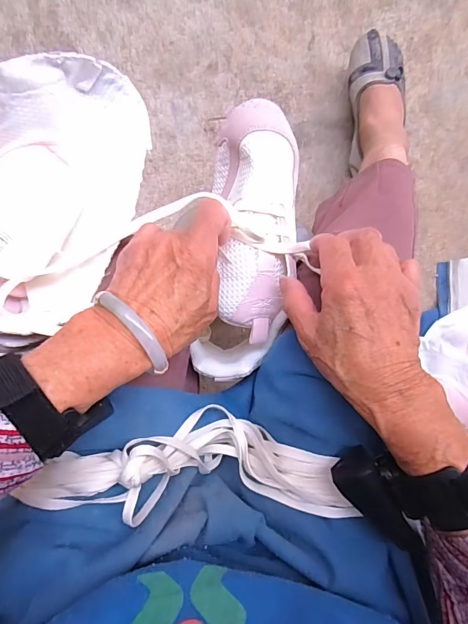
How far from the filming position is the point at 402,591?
0.966 ft

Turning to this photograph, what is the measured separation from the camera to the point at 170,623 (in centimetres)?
22.5

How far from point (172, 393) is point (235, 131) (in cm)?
22.2

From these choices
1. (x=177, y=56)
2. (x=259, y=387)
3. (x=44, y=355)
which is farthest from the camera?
(x=177, y=56)

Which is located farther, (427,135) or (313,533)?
(427,135)

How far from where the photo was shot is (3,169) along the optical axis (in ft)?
0.99

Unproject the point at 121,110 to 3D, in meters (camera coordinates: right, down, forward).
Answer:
(-0.090, -0.161, 0.314)

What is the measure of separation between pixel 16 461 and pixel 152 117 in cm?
62.5

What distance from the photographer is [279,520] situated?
318 mm

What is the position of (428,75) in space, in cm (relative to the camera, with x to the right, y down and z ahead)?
(34.4, -41.8, 69.3)

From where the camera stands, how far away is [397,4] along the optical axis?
0.69 meters

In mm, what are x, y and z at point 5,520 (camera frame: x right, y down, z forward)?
(-173, 157, 297)

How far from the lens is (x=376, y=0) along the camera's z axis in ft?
2.24

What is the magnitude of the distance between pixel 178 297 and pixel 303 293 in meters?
0.10

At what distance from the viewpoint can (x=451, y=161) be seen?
2.285 ft

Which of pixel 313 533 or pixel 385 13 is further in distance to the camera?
pixel 385 13

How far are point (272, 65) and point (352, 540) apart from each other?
71.2 centimetres

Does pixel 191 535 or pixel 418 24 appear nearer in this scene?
pixel 191 535

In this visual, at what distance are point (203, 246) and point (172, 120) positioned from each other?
0.51 m

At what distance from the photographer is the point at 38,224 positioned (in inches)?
12.61

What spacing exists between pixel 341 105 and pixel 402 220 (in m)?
0.37

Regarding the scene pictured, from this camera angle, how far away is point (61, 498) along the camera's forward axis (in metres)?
0.29

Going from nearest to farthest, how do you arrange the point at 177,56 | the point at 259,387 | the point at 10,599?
the point at 10,599 < the point at 259,387 < the point at 177,56
